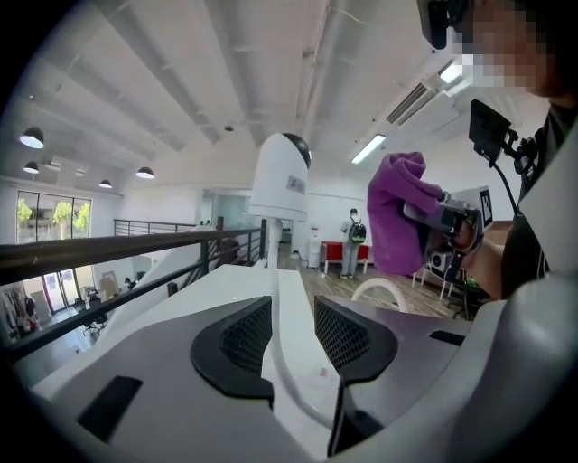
From this vantage point, how far off is the spot at <370, 195>?
Approx. 0.14m.

How far is the spot at <294, 230> from where the picture was taken?
Approx. 6.04m.

For the spot at <196, 149> and the spot at <254, 106>, which is farther from the camera?
The spot at <196, 149>.

Distance between the spot at <318, 290> and the spot at <250, 171> please
Approx. 3.96m.

Along the viewing direction, how far away is the spot at <217, 183>?
Approx. 4.09m.

how far the spot at <217, 183> from the spot at <294, 230>
Approx. 3.62m.

